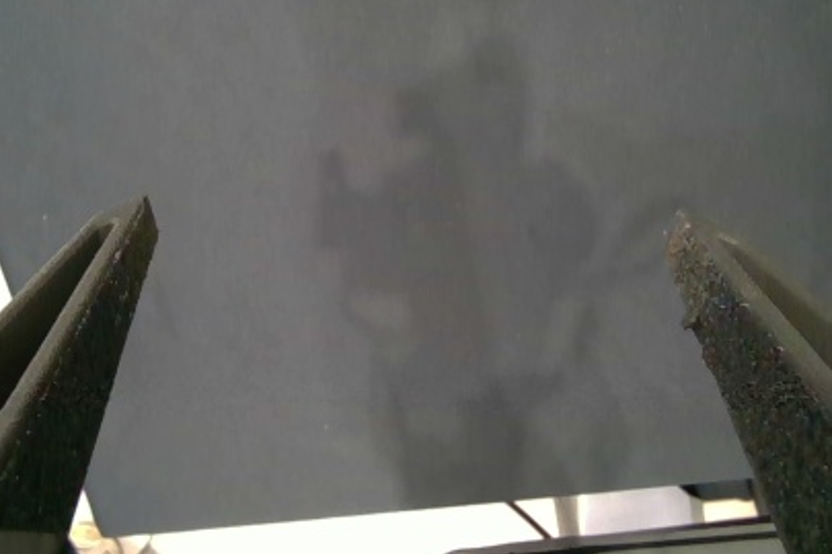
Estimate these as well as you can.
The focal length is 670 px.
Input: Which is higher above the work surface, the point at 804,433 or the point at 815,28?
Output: The point at 804,433.
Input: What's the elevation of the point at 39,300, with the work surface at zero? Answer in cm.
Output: 24.3cm.
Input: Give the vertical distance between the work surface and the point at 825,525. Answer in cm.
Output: 24.7cm.
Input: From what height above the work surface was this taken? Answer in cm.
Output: 32.3cm.
